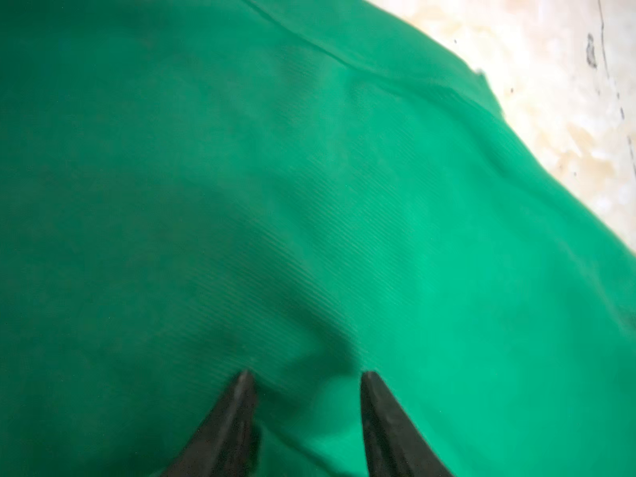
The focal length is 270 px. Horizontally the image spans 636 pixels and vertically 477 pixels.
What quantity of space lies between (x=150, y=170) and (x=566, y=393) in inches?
8.03

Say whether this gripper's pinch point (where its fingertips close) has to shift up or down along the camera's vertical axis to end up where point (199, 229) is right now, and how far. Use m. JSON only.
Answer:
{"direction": "up", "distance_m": 0.053}

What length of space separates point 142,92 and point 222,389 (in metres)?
0.099

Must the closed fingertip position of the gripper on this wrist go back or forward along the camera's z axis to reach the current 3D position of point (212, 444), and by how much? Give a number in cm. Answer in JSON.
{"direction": "back", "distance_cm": 3.2}

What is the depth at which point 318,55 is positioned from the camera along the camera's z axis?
0.104 m

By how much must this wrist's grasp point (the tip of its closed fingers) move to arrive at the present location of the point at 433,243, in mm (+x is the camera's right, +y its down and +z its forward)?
(55, -48, 23)

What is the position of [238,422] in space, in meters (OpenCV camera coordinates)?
(-0.023, 0.050, 0.078)

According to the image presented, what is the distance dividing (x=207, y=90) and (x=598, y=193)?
0.235 metres

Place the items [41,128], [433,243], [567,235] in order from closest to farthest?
[41,128] < [433,243] < [567,235]

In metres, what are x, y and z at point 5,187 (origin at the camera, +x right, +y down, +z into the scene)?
(-0.095, -0.015, 0.076)

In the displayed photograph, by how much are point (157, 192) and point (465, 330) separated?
0.441 ft

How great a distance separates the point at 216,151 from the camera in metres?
0.093

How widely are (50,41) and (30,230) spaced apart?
0.056m

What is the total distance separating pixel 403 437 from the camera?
0.067 m

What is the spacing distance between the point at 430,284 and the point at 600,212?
0.489 feet

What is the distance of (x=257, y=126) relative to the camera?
0.315ft

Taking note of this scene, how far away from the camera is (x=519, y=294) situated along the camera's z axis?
5.18 inches

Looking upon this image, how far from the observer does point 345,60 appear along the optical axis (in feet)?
0.357

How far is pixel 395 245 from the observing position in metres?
0.110

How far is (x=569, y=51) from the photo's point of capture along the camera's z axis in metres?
0.180

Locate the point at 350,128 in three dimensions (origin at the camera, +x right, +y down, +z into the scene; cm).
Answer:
(1.3, -4.1, 10.7)

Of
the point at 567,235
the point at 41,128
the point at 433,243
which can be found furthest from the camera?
the point at 567,235

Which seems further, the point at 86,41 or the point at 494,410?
the point at 494,410

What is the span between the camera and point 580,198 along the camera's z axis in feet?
0.565

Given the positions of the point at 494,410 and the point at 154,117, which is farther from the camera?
the point at 494,410

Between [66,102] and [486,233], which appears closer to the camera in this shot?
[66,102]

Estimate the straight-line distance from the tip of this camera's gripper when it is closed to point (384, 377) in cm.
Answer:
3.6
